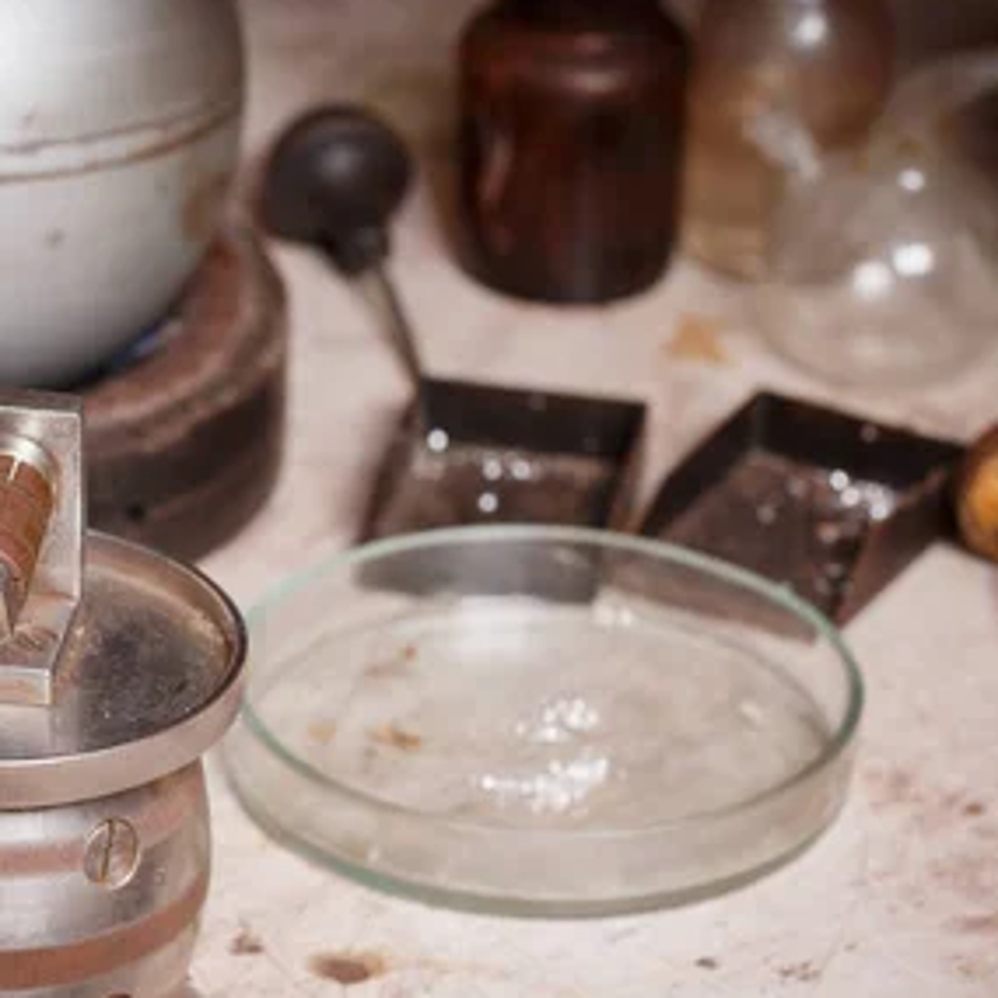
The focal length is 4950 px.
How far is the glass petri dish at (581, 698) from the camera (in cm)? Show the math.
Edge pixels: (247, 670), (851, 771)
Physical size: about 10.7 cm
Size in the image = sqrt((851 - 247)^2 + (771 - 670)^2) = 612 px
Depth = focal length * physical size / size in the image = 4950 * 10.7 / 612 = 86.5 cm
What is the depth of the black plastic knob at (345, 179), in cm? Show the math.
Edge pixels: (369, 108), (297, 245)
Physical size: about 3.2 cm
Size in the image = sqrt((369 - 297)^2 + (245 - 108)^2) = 155 px
Depth = focal length * physical size / size in the image = 4950 * 3.2 / 155 = 102.2 cm
